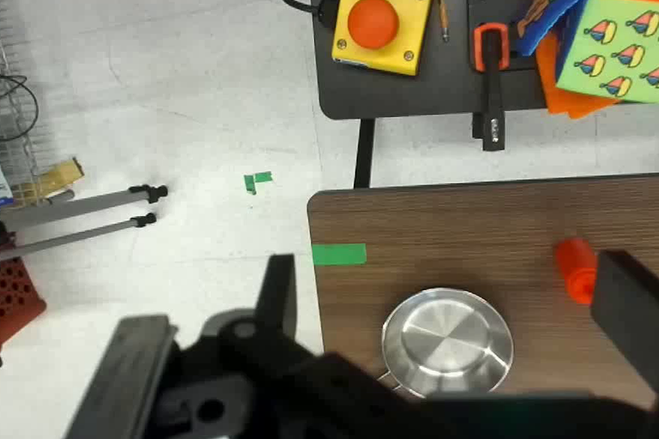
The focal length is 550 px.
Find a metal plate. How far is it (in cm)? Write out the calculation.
Location: (447, 338)
Edge pixels: (382, 346), (510, 335)
Apparent span = sqrt((510 - 382)**2 + (346 - 335)**2) = 128 px
True span ~ 13.7 cm
Distance from the camera = focal length * true span / apparent span = 550 * 13.7 / 128 = 58.9 cm
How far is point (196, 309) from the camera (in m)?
1.496
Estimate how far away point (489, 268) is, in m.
0.585
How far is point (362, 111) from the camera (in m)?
0.537
